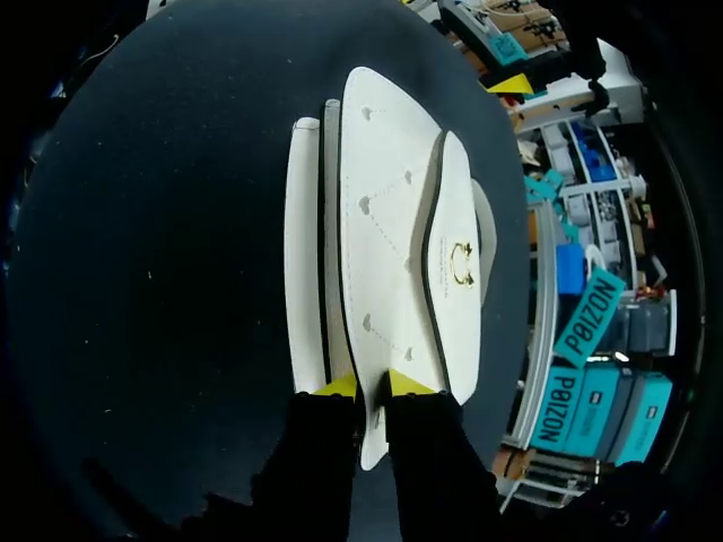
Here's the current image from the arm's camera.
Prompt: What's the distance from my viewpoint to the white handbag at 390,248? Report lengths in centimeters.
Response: 11.3 cm.

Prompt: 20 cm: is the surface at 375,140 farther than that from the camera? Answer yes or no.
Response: No.

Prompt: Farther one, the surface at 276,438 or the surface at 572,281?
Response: The surface at 572,281.

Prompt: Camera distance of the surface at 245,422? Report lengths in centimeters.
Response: 10.8 cm.

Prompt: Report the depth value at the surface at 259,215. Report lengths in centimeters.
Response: 12.1 cm.

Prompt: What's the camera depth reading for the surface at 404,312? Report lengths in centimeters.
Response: 12.0 cm.

